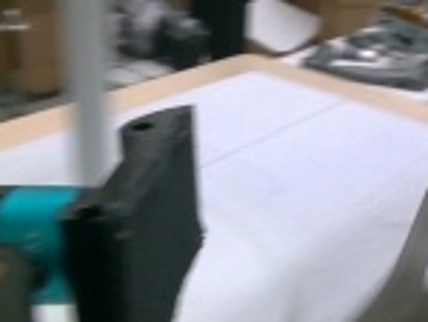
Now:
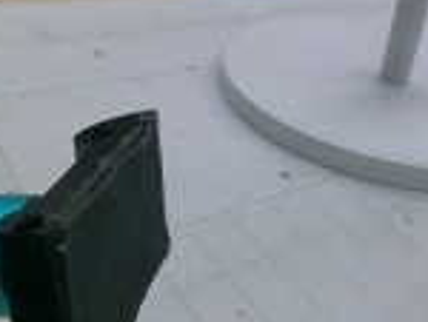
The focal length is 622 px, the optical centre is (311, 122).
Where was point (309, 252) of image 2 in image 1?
out of view
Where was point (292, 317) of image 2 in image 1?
out of view
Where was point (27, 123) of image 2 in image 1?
out of view
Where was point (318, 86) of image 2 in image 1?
out of view
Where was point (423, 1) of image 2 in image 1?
hidden
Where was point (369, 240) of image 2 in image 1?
out of view
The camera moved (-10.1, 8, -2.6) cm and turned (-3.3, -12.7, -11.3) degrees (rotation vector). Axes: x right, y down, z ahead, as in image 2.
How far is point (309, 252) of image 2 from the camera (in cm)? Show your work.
Match in image 1: out of view, so can't triangulate
Depth by eye ≈ 24.4 cm
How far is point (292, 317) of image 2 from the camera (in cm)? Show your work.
Match in image 1: out of view, so can't triangulate
Depth by eye ≈ 21.3 cm
